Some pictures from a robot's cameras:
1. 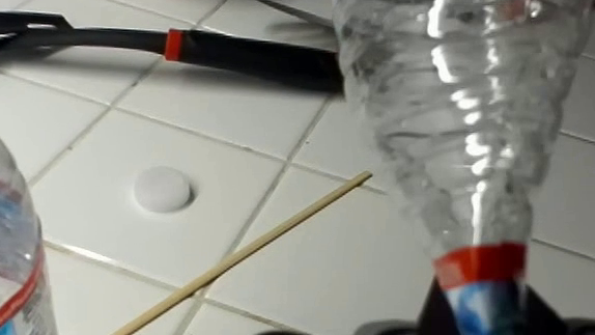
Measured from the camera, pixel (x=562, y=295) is 379 millimeters away.
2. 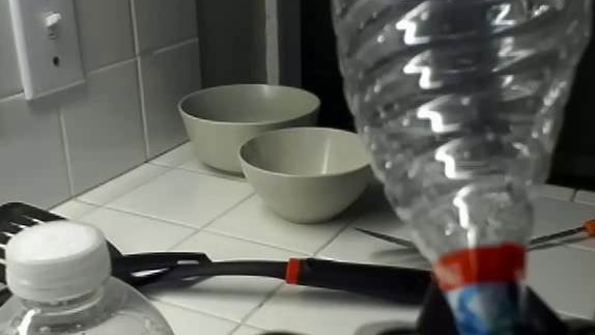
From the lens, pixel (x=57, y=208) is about 756 millimeters away.
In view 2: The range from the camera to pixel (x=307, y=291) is 586 millimeters.
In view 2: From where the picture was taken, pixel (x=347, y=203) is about 706 millimeters away.
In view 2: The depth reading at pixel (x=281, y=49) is 988 millimeters.
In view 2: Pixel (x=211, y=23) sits 925 millimeters from the camera.
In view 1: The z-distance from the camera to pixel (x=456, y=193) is 139 millimeters.
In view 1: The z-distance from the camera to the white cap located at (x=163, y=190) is 417 millimeters.
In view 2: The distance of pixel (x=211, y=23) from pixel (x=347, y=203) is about 334 millimeters.
